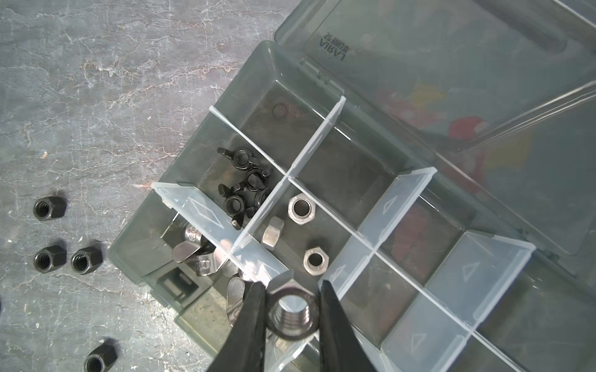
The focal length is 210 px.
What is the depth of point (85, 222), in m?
0.21
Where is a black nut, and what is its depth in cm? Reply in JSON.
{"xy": [85, 261], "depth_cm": 20.7}
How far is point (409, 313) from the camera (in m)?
0.18
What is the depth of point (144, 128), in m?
0.21
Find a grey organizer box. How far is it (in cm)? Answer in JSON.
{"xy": [334, 150], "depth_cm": 19.4}
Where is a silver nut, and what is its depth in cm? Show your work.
Pixel: (301, 205)
Edge pixels: (291, 219), (311, 199)
Apparent size = sqrt((311 - 291)**2 + (219 - 199)**2) = 28 px
Actual size ~ 2.4 cm
Distance = focal length * actual size / apparent size = 210 * 2.4 / 28 = 18.0 cm
